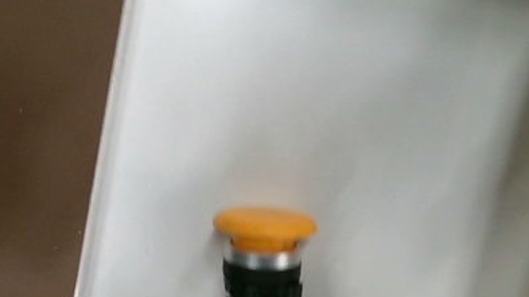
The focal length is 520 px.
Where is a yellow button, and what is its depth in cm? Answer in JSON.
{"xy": [256, 229], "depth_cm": 19.5}
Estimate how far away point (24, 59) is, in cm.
41.4
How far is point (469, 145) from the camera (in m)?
0.215
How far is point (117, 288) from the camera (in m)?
0.221
